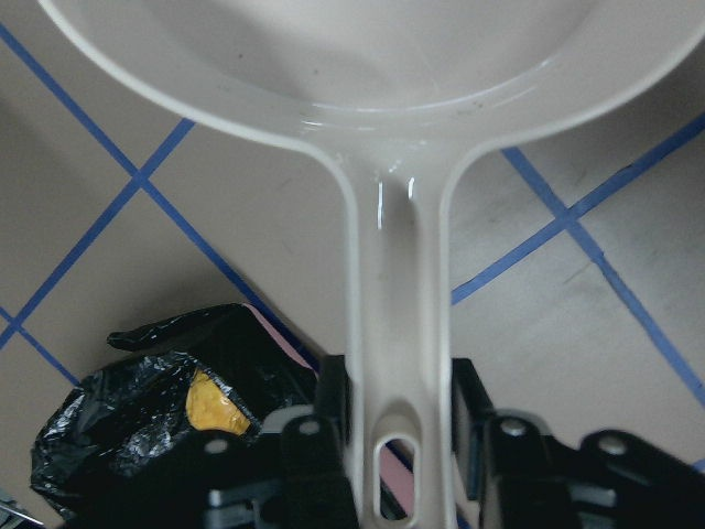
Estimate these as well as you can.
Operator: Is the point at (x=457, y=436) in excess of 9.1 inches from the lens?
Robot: No.
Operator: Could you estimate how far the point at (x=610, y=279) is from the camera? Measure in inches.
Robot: 15.0
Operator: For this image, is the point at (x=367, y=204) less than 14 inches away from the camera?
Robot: Yes.
